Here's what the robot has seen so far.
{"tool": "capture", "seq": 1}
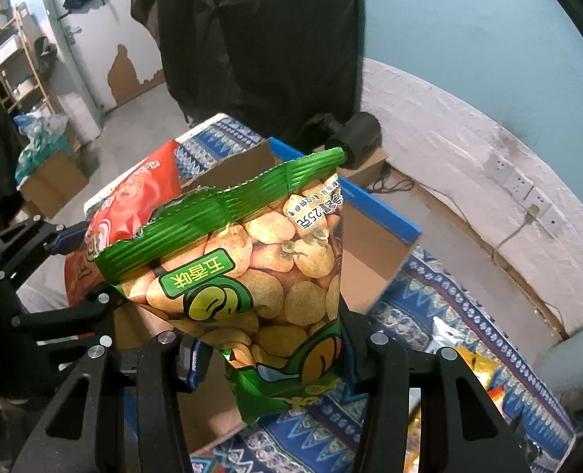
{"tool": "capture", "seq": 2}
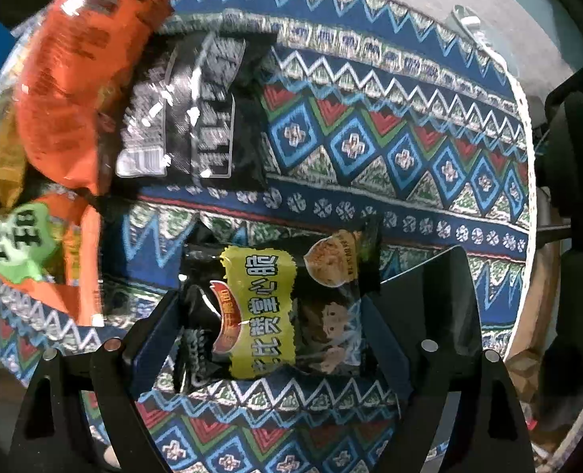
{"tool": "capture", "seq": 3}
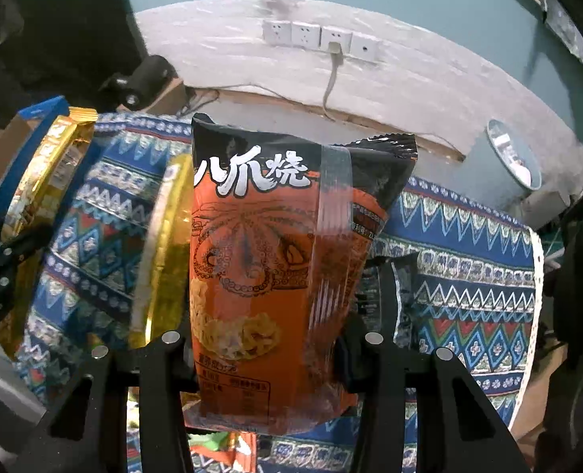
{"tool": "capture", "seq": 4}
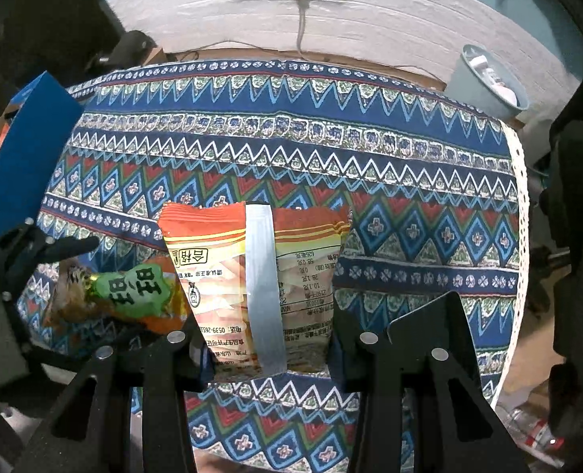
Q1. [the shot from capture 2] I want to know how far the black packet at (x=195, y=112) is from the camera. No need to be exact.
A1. Estimated at 10 centimetres.

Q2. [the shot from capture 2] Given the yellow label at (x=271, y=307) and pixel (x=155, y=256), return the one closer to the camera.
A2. The nearer one is the yellow label at (x=271, y=307).

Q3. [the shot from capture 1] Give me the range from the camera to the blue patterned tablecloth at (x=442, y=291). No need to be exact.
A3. I'd say 26 centimetres.

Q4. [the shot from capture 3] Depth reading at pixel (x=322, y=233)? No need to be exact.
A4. The camera is 7 centimetres from pixel (x=322, y=233).

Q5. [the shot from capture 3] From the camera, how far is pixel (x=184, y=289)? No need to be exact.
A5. 19 centimetres or so.

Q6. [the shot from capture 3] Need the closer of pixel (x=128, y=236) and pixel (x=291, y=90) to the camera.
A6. The nearer one is pixel (x=128, y=236).

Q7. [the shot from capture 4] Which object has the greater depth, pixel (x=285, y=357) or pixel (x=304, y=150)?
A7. Pixel (x=304, y=150) sits farther back.

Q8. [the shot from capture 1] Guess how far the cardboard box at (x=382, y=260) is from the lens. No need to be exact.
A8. 26 centimetres, roughly.

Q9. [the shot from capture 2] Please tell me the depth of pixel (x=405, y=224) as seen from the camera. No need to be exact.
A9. 14 centimetres from the camera.

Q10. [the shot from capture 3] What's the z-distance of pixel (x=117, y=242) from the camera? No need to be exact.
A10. About 21 centimetres from the camera.

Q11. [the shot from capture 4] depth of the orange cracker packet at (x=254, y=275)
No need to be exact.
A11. Roughly 7 centimetres from the viewpoint.

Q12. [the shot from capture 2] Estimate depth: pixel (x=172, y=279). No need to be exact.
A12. I'd say 12 centimetres.

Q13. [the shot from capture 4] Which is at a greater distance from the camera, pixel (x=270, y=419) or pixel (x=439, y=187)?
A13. Pixel (x=439, y=187) is further.

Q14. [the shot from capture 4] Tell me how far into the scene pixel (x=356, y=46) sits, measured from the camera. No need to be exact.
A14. 60 centimetres, roughly.

